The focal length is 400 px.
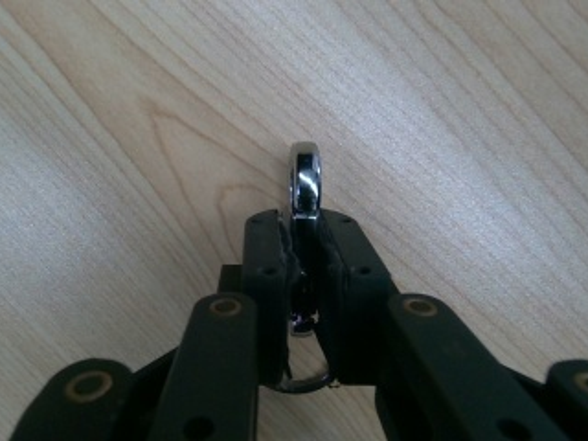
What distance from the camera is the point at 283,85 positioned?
4.25 inches

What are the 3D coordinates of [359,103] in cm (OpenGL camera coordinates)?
(1.7, 3.2, -11.0)

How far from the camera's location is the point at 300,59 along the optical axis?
0.353 feet

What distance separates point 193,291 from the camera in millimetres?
110

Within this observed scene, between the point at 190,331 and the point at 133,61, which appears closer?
the point at 190,331

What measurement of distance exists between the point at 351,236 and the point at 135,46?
77 mm

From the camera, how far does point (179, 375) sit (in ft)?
0.174

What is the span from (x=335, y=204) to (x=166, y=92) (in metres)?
0.055

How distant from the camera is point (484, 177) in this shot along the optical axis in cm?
11.4

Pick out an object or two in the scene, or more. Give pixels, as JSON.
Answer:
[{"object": "shiny metal ring", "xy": [302, 184]}]

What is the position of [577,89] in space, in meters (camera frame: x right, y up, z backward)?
(0.077, 0.036, -0.114)

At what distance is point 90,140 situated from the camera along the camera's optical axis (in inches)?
4.14

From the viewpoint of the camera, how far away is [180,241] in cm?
10.9

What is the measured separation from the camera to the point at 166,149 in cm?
10.7

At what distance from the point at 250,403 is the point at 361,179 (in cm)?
7.5
